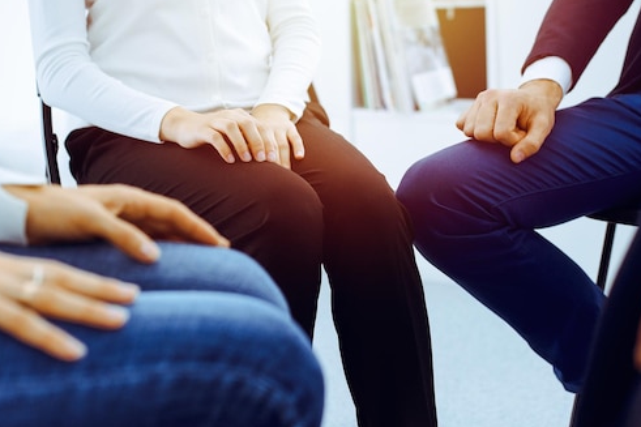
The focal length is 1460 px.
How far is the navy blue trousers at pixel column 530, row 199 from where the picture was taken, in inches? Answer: The navy blue trousers at pixel column 530, row 199 sits about 86.7 in away.
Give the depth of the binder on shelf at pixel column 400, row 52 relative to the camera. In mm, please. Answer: 3367 mm from the camera.
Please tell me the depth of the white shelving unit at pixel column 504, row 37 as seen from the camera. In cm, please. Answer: 327.3 cm from the camera.
